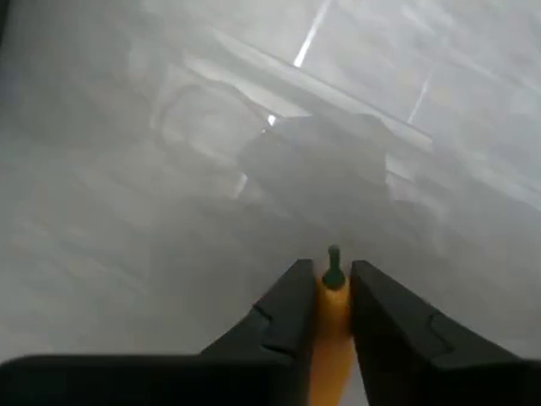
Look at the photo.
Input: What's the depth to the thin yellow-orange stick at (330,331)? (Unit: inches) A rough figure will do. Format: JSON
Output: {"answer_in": 4}
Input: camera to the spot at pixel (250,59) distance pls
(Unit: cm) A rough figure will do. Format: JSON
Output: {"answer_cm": 10}
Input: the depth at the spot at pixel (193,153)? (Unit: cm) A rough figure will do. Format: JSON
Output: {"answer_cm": 11}
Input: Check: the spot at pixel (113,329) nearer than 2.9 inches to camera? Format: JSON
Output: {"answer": false}
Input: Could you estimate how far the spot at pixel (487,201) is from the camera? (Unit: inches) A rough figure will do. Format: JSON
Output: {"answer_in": 4}
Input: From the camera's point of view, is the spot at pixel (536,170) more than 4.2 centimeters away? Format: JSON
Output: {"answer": true}
